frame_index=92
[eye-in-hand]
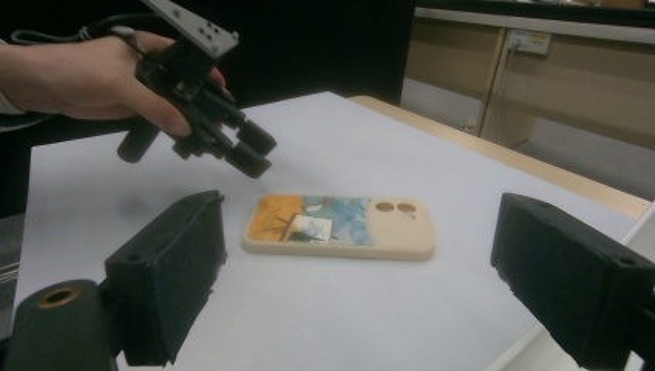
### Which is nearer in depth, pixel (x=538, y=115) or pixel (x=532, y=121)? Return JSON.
{"value": "pixel (x=538, y=115)"}

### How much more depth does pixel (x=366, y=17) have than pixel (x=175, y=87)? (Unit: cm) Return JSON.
{"value_cm": 116.5}

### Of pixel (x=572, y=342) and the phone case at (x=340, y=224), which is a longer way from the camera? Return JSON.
{"value": "phone case at (x=340, y=224)"}

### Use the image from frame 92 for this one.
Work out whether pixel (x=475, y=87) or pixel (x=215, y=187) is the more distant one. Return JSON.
{"value": "pixel (x=475, y=87)"}

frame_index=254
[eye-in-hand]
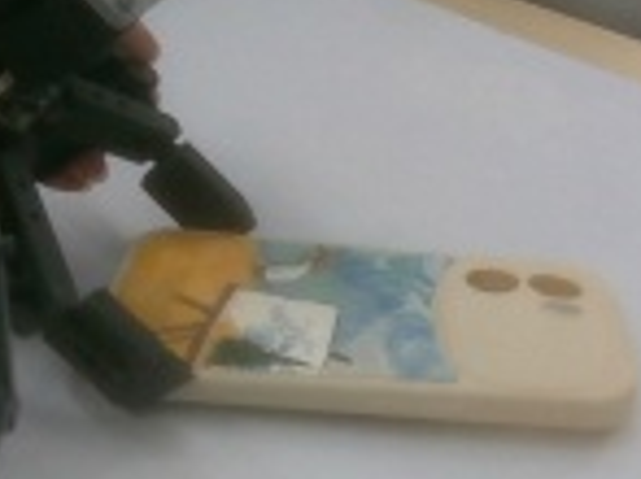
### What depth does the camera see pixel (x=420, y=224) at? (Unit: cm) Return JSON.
{"value_cm": 39.2}

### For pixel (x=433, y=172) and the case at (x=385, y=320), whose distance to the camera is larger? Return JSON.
{"value": "pixel (x=433, y=172)"}

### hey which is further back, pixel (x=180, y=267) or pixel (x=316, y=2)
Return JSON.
{"value": "pixel (x=316, y=2)"}

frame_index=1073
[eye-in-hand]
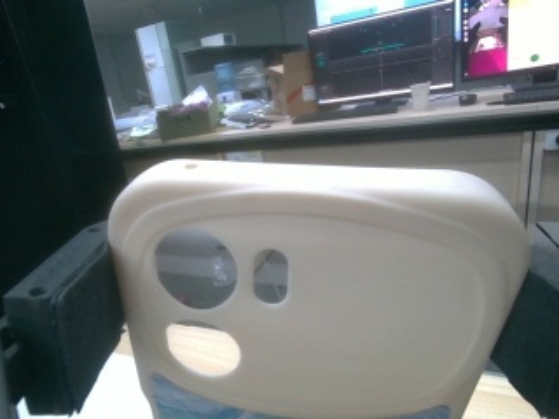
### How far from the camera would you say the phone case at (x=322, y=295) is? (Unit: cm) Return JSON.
{"value_cm": 7.8}

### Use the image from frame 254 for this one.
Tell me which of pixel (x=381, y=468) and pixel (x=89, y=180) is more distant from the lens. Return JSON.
{"value": "pixel (x=89, y=180)"}

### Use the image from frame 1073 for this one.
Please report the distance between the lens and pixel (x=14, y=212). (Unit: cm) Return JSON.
{"value_cm": 130.5}

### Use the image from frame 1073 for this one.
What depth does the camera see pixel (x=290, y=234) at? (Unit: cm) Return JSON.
{"value_cm": 7.4}

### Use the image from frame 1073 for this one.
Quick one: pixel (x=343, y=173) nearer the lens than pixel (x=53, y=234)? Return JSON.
{"value": true}

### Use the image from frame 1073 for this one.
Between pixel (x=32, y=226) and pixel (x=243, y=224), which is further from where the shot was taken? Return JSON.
{"value": "pixel (x=32, y=226)"}

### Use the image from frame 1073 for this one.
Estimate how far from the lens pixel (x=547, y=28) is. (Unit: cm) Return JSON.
{"value_cm": 154.5}

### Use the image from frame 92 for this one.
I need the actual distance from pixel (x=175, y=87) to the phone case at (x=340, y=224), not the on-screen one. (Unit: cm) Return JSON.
{"value_cm": 18.9}

